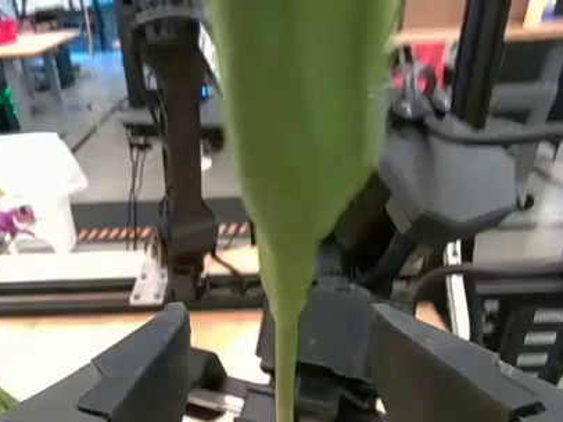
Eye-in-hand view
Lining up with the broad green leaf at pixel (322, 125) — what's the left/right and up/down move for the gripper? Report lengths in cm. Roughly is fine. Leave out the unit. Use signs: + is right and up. (0, 5)
